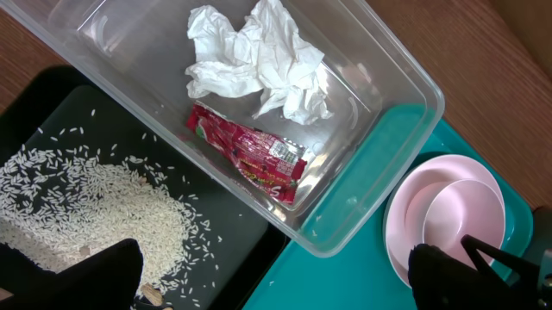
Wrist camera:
Find out if the spot at pixel (185, 150) is farther than 3.4 inches from the camera

Yes.

Find out if the spot at pixel (70, 101) is farther than 7 inches from the camera

Yes.

Find out if the spot at pixel (3, 118) is farther than 18 inches from the camera

No.

Find out if the spot at pixel (250, 164) is farther than 4.9 inches from the camera

Yes.

